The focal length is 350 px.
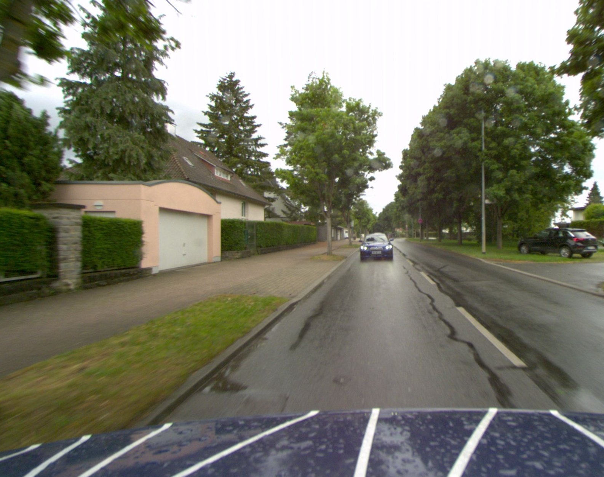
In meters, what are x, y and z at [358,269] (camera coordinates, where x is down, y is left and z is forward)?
(1.37, -2.62, 15.32)

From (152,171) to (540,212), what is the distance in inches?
1043

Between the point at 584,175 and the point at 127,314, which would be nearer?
the point at 127,314

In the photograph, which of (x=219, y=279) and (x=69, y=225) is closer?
(x=69, y=225)

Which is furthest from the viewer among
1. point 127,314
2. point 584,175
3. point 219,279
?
point 584,175

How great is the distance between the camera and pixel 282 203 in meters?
58.0

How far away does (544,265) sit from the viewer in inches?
473

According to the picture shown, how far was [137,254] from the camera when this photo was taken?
40.4 feet

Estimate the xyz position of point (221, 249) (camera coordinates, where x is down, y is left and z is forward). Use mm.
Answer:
(588, 3947, 19480)

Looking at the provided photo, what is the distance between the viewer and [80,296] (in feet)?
32.5

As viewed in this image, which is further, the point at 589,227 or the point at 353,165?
the point at 589,227

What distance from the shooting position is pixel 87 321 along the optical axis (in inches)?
283

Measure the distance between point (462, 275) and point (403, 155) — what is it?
23230 millimetres

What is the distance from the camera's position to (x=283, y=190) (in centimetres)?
4997

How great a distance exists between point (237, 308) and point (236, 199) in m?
27.0

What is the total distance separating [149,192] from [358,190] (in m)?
24.5

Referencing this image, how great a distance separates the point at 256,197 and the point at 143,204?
25.5 metres

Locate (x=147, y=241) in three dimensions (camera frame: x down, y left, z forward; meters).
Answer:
(0.08, 4.95, 13.08)

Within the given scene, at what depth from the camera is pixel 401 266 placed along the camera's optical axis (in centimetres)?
1448

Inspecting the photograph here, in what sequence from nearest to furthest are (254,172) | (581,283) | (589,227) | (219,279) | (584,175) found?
(581,283)
(219,279)
(584,175)
(589,227)
(254,172)

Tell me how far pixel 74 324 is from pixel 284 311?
349 centimetres

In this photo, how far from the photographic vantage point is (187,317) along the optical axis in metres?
7.11

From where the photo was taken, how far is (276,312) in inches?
286
